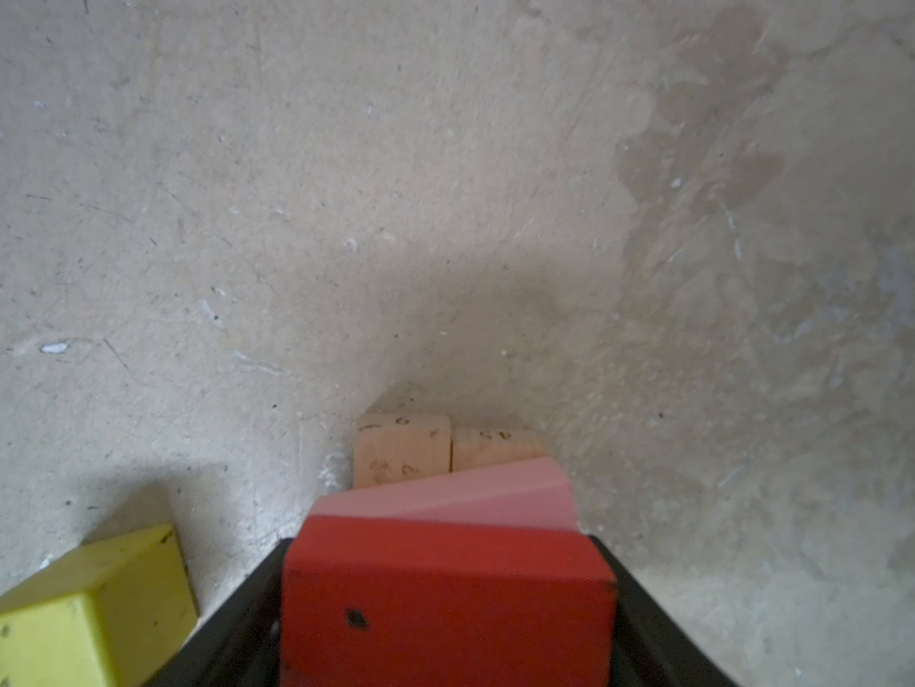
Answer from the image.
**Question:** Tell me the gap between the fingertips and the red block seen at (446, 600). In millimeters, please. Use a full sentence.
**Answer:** The red block seen at (446, 600) is located 27 millimeters from the end effector's fingertips.

